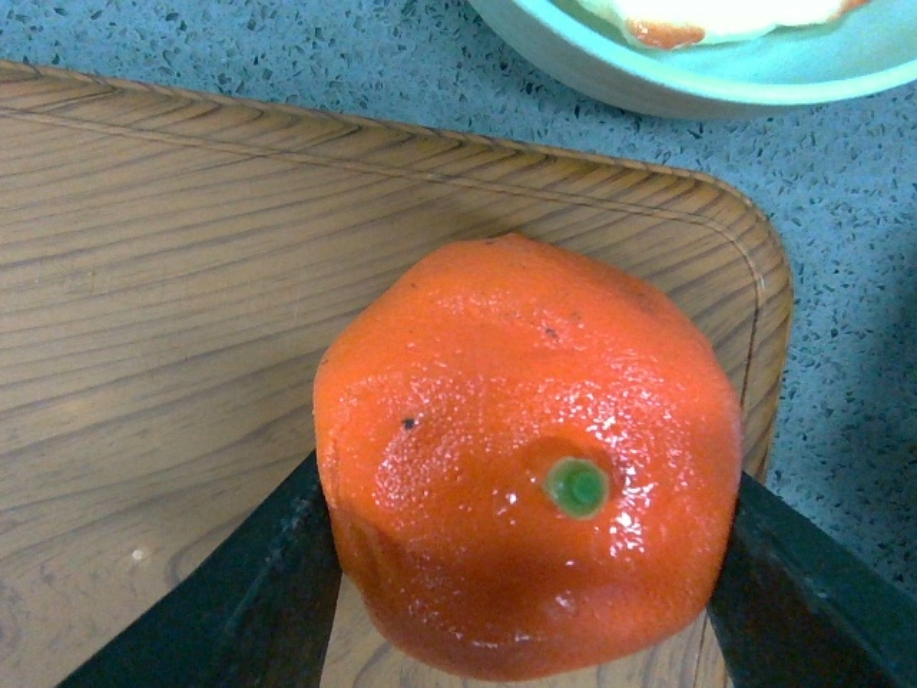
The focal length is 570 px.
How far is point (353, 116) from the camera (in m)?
0.13
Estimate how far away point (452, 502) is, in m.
0.07
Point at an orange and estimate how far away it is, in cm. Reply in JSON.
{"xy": [530, 433], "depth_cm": 7.3}
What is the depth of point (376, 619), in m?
0.08
